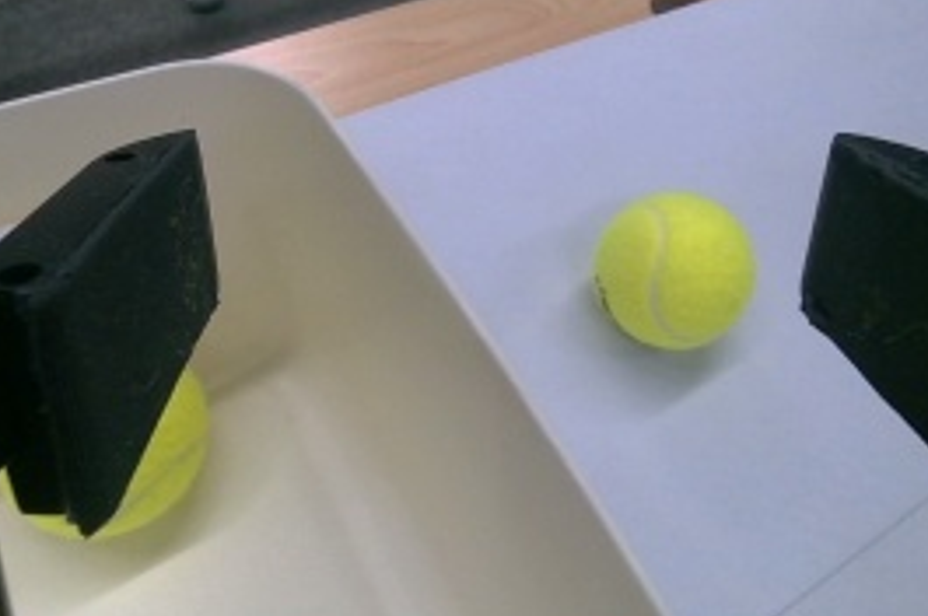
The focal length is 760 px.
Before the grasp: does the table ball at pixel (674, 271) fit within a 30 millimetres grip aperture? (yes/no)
no
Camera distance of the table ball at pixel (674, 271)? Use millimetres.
roughly 295 millimetres
